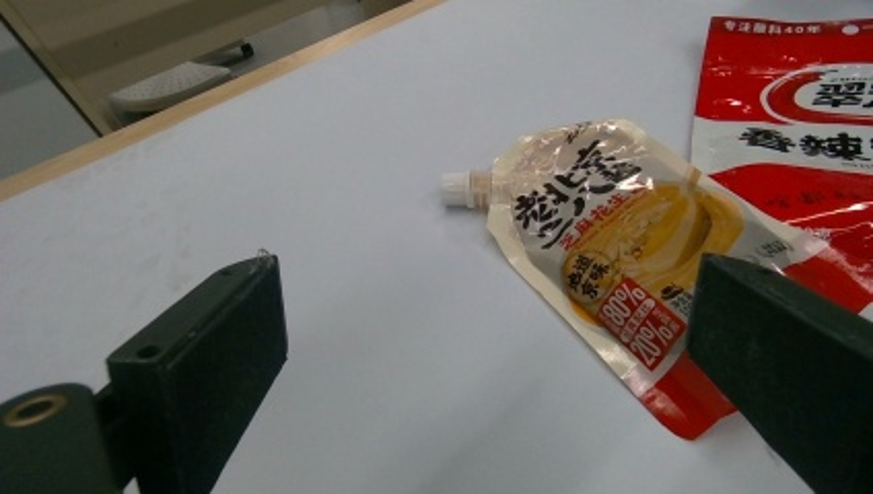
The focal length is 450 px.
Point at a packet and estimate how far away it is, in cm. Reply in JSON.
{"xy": [610, 215], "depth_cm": 19.8}
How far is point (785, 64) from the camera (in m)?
0.281
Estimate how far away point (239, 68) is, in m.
1.873
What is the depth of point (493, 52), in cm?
36.5
